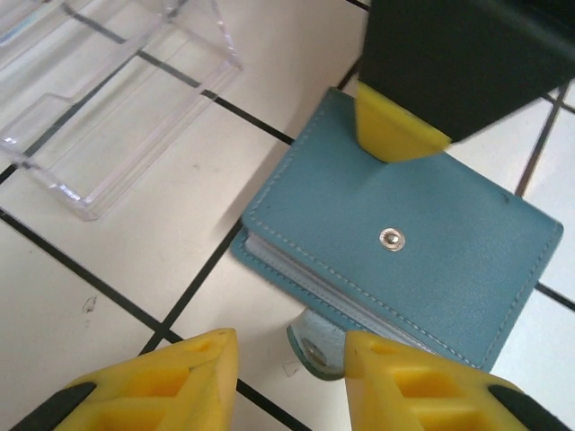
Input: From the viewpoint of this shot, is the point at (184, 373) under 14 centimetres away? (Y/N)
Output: Y
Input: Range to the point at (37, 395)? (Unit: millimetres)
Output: roughly 128 millimetres
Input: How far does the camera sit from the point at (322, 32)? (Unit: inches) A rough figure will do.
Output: roughly 8 inches
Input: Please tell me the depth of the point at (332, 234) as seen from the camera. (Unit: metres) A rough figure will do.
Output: roughly 0.13 metres
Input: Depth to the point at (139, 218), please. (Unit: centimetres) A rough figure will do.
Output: roughly 15 centimetres
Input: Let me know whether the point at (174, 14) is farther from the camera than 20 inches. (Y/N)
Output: N
